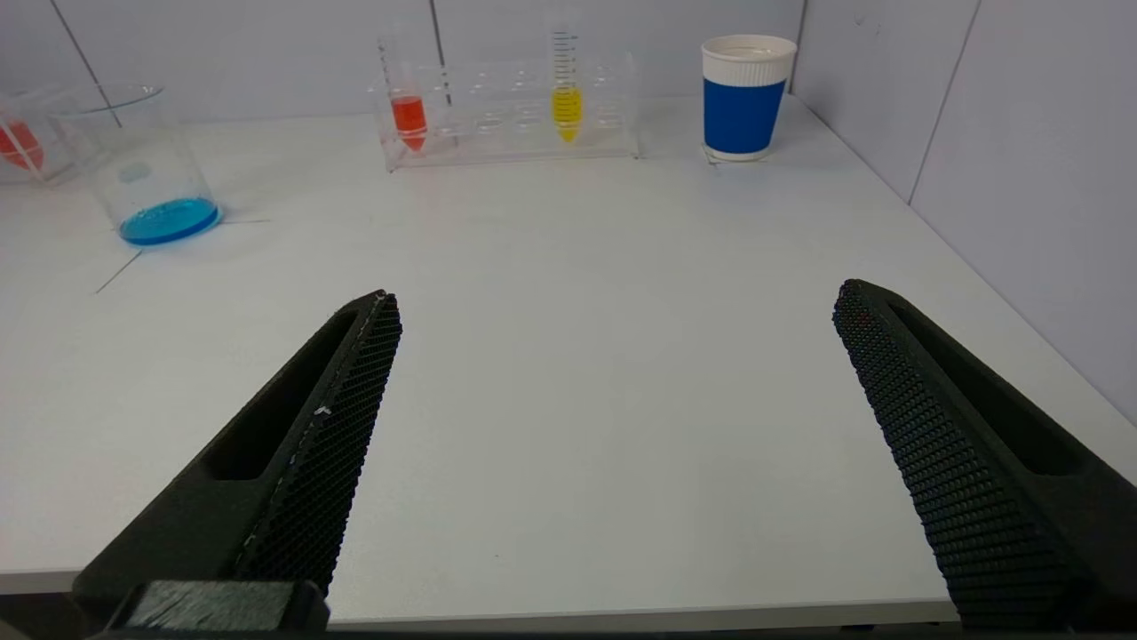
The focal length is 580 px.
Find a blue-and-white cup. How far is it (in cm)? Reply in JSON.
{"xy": [748, 60], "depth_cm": 45.6}
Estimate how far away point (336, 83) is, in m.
0.659
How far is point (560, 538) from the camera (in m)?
0.239
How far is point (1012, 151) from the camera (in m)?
0.341
